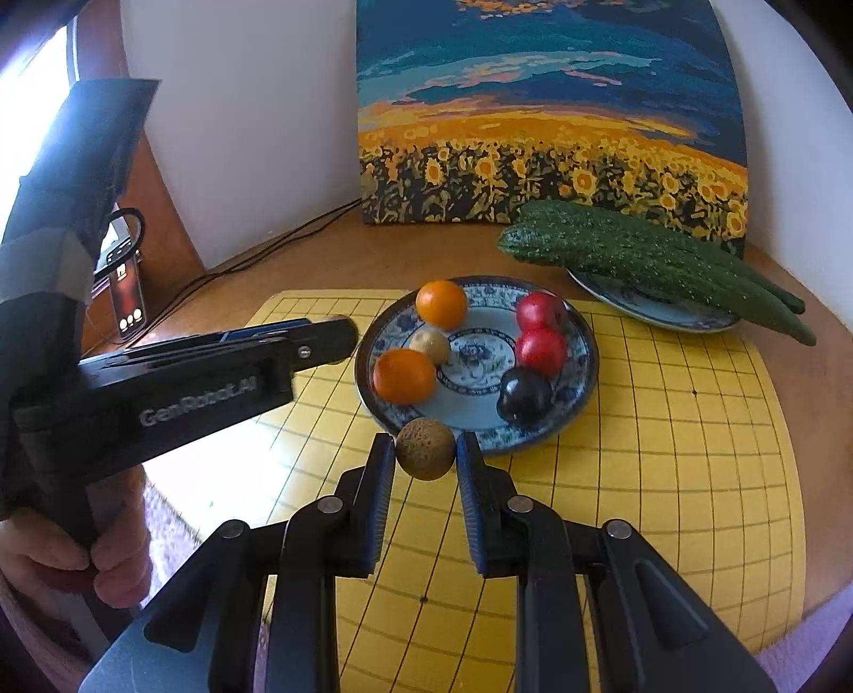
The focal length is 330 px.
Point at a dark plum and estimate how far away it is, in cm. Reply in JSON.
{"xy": [525, 395], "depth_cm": 15.1}
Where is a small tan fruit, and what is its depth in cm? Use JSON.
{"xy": [431, 345], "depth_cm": 18.8}
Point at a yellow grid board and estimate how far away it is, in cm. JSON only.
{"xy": [667, 453], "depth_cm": 13.7}
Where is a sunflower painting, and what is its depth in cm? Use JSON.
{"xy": [549, 118], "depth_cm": 26.5}
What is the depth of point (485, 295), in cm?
23.9
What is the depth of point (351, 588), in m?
0.121
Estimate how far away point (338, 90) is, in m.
0.351
